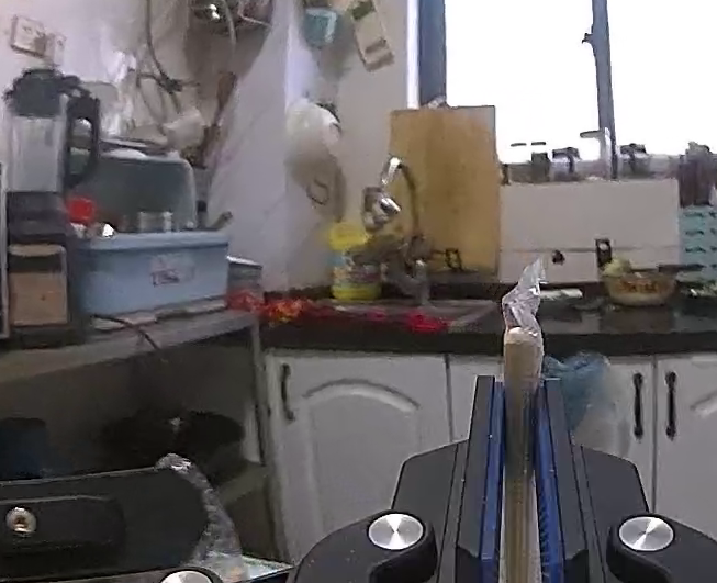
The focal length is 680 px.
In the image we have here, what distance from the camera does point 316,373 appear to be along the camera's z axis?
147.1 cm

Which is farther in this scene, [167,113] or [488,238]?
[488,238]

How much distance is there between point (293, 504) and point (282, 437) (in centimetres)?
16.2

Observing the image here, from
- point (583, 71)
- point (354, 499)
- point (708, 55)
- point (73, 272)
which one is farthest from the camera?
point (583, 71)

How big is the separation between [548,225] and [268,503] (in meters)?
1.032

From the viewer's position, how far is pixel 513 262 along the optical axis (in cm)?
182.7

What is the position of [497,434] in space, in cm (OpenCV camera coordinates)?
(2.1, 2.3, 10.3)

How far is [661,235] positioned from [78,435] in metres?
1.530

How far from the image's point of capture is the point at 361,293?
1899mm

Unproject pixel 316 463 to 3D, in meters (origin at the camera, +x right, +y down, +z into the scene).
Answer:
(-0.104, 0.386, 1.491)

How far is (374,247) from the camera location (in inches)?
70.44

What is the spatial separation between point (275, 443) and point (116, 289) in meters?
0.533

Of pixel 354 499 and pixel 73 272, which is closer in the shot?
pixel 73 272

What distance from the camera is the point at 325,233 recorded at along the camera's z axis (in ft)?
6.468

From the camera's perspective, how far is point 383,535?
3.22 inches

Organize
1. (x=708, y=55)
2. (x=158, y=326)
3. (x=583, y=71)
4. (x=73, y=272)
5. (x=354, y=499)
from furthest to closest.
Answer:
1. (x=583, y=71)
2. (x=708, y=55)
3. (x=354, y=499)
4. (x=158, y=326)
5. (x=73, y=272)

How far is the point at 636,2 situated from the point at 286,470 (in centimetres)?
160.7

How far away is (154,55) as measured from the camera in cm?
164.3

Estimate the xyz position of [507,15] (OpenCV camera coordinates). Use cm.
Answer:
(43.5, -84.6, 191.2)

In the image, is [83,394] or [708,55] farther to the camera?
[708,55]

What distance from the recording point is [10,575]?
102 mm

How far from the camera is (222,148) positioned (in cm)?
182.3

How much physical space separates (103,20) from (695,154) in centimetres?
157.4
